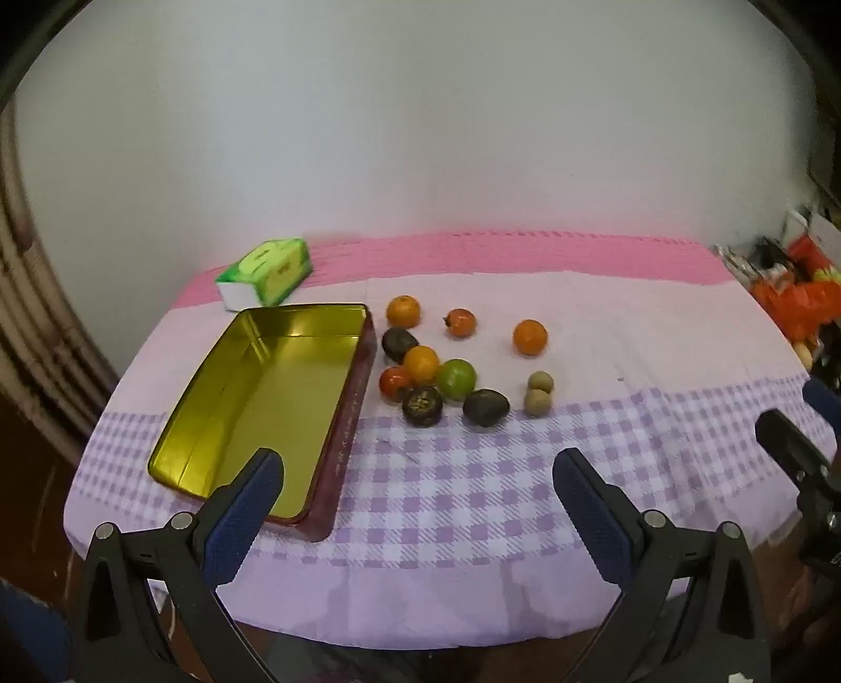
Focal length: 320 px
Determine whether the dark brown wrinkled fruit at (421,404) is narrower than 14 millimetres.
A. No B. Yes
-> A
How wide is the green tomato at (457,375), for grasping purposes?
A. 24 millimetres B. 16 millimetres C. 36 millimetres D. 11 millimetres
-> C
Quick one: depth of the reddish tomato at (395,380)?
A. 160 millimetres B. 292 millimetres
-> B
